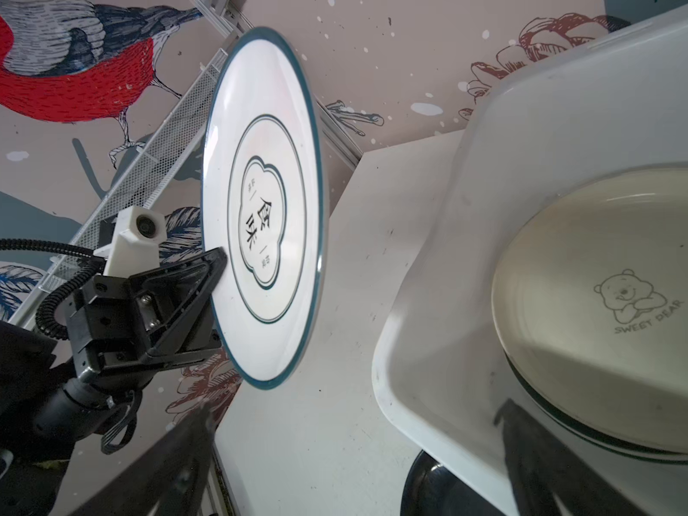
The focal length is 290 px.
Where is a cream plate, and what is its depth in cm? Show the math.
Position in the image: (631, 308)
Edges: (632, 172), (632, 442)
Apparent size = 442 − 172 = 270 px
Physical size ≈ 20.0 cm
Distance = focal length × physical size ÷ apparent size = 290 × 20.0 ÷ 270 = 21.5 cm
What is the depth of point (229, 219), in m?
0.21
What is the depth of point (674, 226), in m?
0.23
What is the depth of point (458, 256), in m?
0.27
